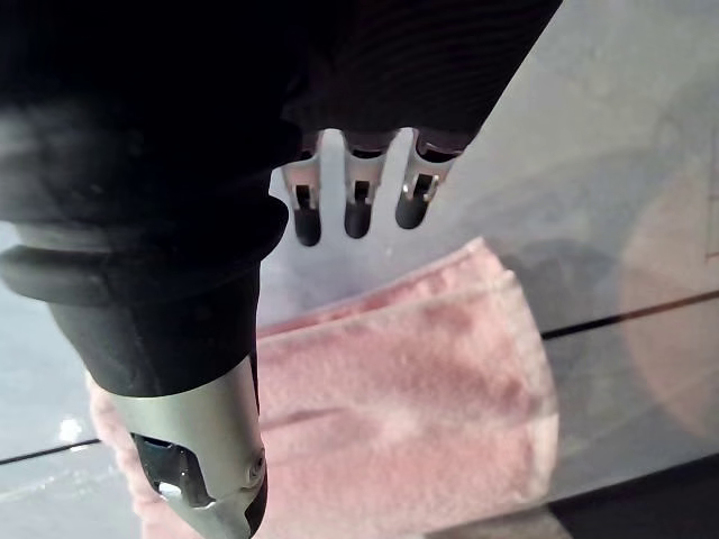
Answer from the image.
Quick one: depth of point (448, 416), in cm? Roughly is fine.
approx. 30 cm
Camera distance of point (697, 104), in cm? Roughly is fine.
approx. 31 cm
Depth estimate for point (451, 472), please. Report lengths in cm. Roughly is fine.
approx. 30 cm
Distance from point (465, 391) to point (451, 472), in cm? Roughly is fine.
approx. 7 cm
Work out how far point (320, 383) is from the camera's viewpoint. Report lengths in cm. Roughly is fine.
approx. 30 cm
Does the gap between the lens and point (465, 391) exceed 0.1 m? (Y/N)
Y
